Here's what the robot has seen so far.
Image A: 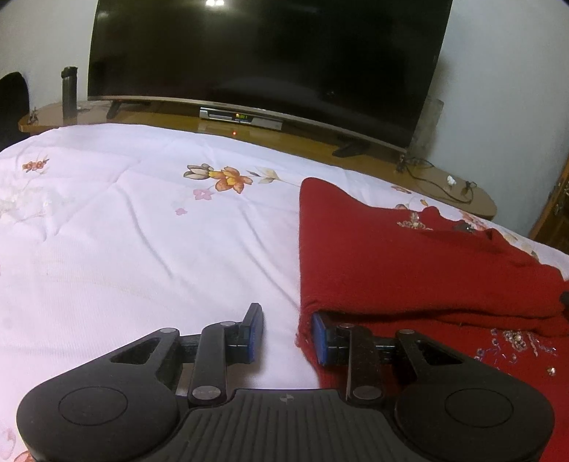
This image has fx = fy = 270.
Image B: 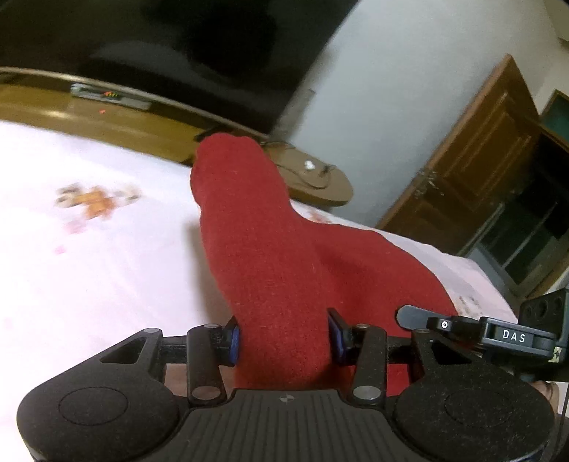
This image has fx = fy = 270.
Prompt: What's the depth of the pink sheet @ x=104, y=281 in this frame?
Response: 207 millimetres.

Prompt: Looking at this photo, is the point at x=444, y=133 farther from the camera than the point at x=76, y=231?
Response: Yep.

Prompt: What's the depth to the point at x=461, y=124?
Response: 1246 millimetres.

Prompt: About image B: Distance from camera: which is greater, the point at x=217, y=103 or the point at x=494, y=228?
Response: The point at x=494, y=228.

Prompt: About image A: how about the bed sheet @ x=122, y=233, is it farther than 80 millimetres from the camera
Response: Yep.

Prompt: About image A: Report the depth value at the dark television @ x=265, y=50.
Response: 646 millimetres.

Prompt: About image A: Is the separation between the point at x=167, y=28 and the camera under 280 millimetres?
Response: Nope.

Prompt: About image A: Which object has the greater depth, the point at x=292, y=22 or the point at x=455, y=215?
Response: The point at x=292, y=22.

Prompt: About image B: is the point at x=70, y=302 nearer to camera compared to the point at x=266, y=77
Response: Yep.

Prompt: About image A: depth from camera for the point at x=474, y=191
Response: 896 millimetres.

